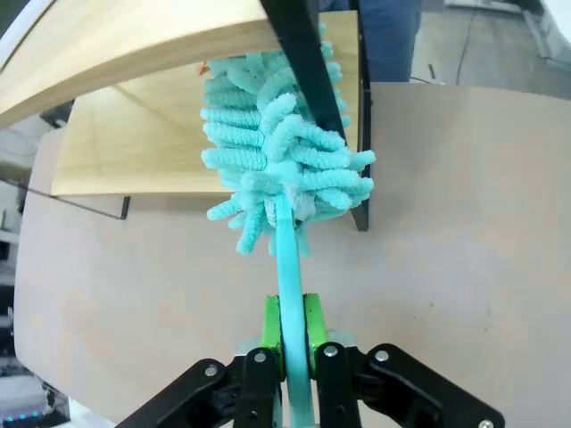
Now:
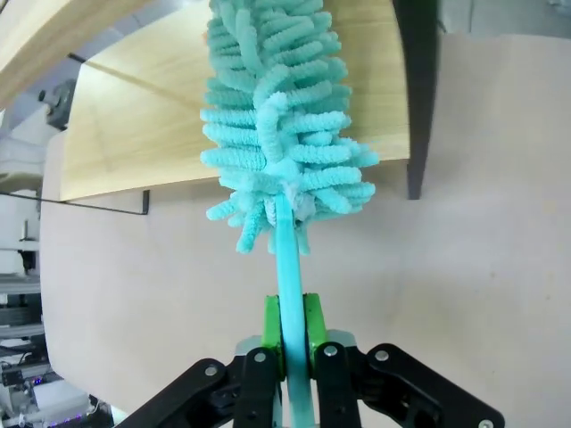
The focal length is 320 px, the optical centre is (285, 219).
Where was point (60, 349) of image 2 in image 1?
[27, 339]
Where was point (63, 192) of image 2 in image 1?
[54, 187]
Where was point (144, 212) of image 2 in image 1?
[123, 217]
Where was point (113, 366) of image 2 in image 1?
[77, 360]
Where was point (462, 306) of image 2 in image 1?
[405, 330]
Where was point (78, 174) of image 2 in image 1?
[70, 173]
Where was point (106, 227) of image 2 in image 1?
[86, 227]
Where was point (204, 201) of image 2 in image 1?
[180, 213]
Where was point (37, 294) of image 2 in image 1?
[10, 287]
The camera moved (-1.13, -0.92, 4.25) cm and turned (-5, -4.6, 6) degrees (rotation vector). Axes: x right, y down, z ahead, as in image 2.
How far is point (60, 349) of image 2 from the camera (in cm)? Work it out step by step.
Match in image 1: (27, 339)
Lens distortion: too large to triangulate
Estimated depth ≈ 58.4 cm
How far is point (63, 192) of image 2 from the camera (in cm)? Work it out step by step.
Match in image 1: (54, 187)
Lens distortion: too large to triangulate
Estimated depth ≈ 33.2 cm
